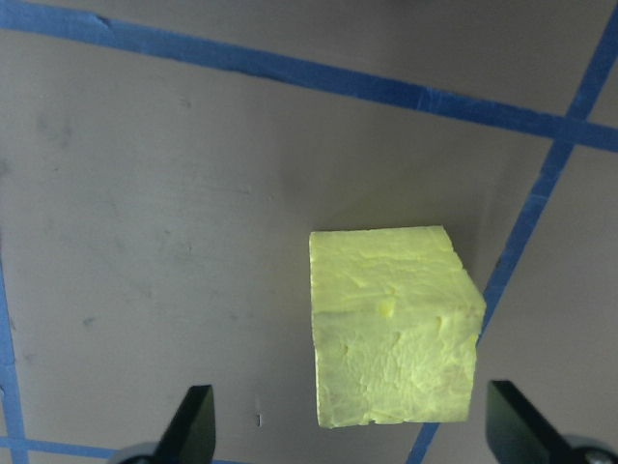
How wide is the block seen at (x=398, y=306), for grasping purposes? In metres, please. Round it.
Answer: roughly 0.06 m
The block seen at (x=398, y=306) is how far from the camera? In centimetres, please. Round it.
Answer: roughly 15 cm
